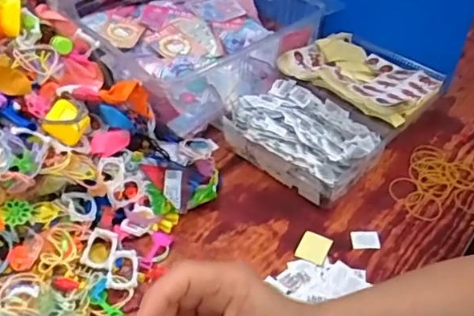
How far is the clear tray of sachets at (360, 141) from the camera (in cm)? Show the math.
Edge pixels: (213, 124), (442, 82)
True size: about 34.1 cm
Size in the image = sqrt((442 - 213)^2 + (124 - 82)^2) = 233 px
Focal length: about 520 px
Distance from the camera = focal length * true size / size in the image = 520 * 34.1 / 233 = 76.1 cm
